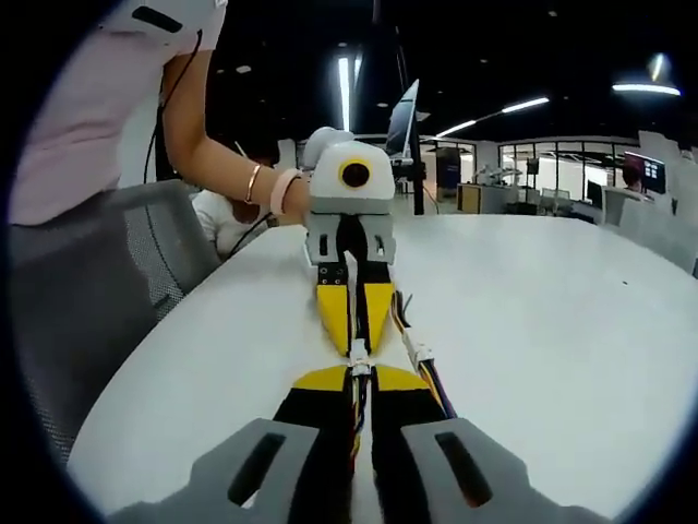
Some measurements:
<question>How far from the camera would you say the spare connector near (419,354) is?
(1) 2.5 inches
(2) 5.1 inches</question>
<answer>(2)</answer>
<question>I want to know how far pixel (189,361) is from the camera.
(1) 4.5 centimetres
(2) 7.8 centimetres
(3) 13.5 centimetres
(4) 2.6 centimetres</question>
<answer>(3)</answer>
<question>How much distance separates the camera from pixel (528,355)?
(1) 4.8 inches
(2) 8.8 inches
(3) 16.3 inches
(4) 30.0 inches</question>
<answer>(1)</answer>
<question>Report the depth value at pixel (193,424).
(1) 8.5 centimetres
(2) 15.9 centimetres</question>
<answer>(1)</answer>
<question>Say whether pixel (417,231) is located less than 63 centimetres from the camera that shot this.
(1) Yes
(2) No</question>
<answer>(1)</answer>
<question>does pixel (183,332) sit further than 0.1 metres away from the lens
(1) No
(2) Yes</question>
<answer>(2)</answer>
